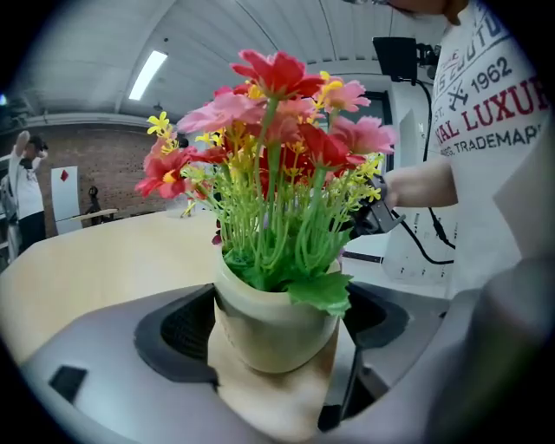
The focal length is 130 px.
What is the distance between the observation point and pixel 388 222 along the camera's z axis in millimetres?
165

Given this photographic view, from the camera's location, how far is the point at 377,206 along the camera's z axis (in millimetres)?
166
